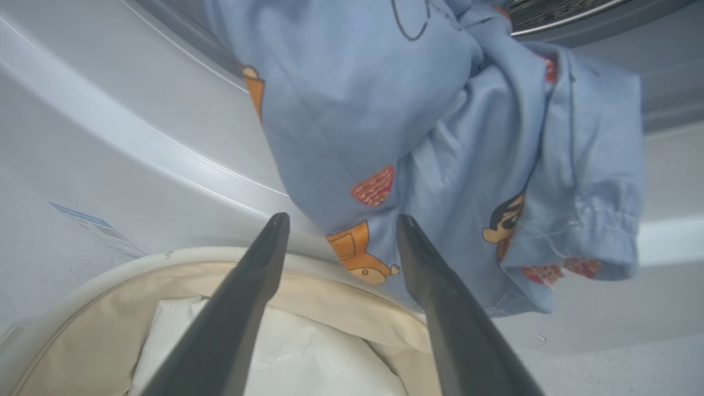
Query: How far does the spot at pixel (234,212) lie from the point of view of this shot? A rough figure will do. Tell me briefly.
Result: Roughly 0.19 meters.
